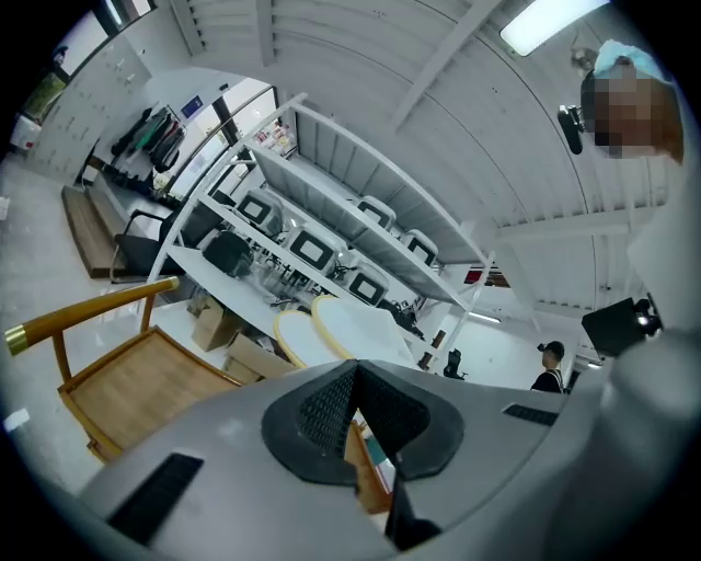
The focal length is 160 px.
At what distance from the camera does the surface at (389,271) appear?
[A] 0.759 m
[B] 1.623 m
B
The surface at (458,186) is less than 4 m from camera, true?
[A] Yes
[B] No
A
